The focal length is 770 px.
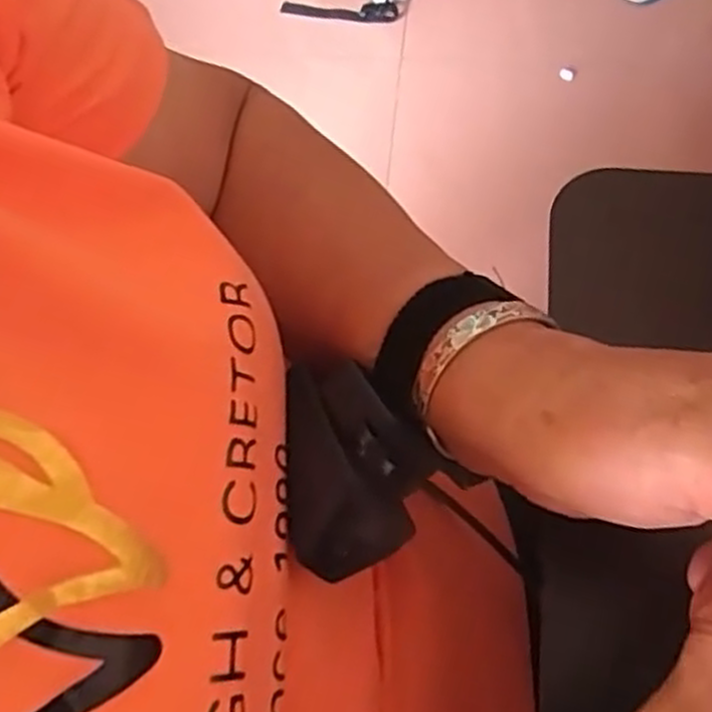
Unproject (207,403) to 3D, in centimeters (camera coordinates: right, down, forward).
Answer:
(-3.6, 1.0, 22.0)

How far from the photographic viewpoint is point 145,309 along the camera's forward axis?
0.212m

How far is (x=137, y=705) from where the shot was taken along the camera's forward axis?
0.646 ft

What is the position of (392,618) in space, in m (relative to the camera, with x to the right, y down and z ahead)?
(0.017, 0.089, 0.298)

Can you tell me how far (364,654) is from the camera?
0.918 ft

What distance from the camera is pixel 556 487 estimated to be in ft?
0.686

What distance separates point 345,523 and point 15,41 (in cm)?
15.7

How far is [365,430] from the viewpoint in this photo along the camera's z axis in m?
0.243

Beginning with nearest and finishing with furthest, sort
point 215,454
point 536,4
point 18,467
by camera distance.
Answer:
point 18,467 → point 215,454 → point 536,4

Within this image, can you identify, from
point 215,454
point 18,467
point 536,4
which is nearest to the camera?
point 18,467

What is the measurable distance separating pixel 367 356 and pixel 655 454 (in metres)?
0.108

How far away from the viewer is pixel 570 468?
0.661ft

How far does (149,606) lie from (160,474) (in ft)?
0.093

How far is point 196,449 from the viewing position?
8.50 inches

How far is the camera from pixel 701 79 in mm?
1232

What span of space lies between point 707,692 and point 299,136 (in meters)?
0.252

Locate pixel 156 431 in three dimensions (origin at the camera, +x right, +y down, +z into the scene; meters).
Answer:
(-0.045, 0.016, 0.209)

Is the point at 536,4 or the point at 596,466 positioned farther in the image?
the point at 536,4

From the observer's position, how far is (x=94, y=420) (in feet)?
0.660

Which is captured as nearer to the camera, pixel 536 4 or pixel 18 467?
pixel 18 467

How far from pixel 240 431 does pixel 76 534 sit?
1.85 inches
